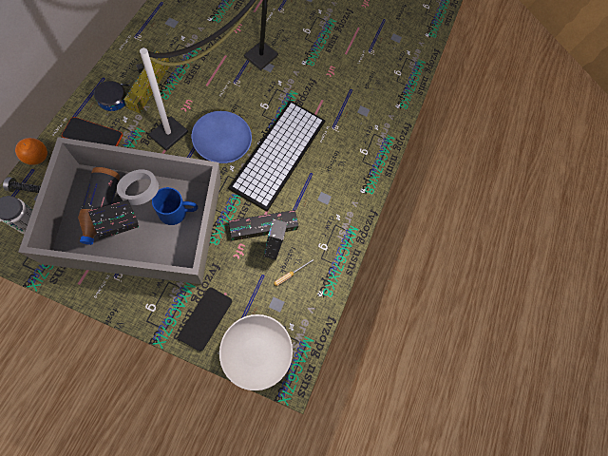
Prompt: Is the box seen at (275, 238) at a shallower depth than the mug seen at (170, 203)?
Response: yes

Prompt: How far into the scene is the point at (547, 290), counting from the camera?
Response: 194.5 centimetres

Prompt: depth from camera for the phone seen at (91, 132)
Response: 115.7 centimetres

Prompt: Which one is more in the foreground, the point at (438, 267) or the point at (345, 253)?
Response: the point at (345, 253)

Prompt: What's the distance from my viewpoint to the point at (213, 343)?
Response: 103.7 centimetres

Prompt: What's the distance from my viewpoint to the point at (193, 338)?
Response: 102.5 centimetres

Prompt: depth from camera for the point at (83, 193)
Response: 110.4 centimetres

